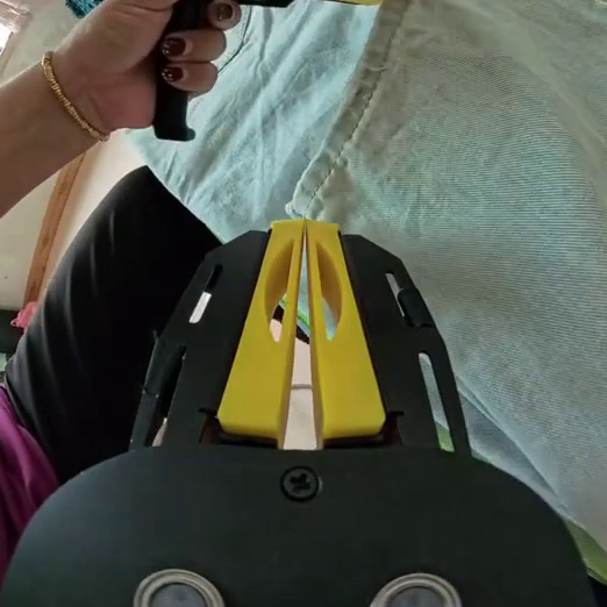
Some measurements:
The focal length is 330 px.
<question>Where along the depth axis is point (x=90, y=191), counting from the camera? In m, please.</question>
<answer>2.340 metres or so.</answer>
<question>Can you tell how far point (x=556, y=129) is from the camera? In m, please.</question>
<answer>Close to 0.152 metres.</answer>
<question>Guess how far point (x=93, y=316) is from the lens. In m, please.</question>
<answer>Estimated at 0.365 metres.</answer>
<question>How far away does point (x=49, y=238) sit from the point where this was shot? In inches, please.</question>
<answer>Approximately 110.5 inches.</answer>
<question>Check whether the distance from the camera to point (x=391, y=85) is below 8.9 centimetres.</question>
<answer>No.</answer>
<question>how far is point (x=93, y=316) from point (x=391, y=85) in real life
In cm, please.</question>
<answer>About 41.6 centimetres, straight-line.</answer>
